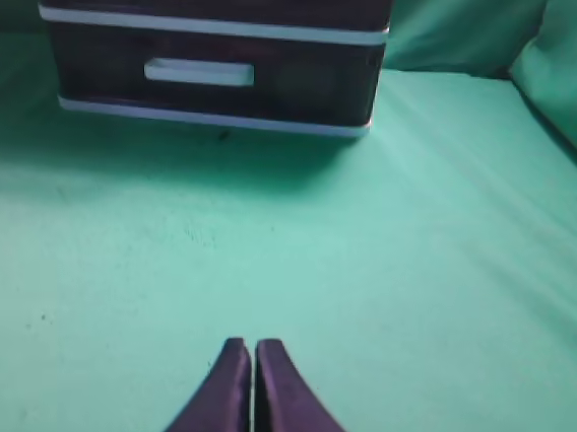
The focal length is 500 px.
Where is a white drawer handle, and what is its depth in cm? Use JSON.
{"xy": [161, 68], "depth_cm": 45.9}
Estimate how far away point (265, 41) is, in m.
0.455
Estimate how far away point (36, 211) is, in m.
0.388
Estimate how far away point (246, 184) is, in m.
0.424
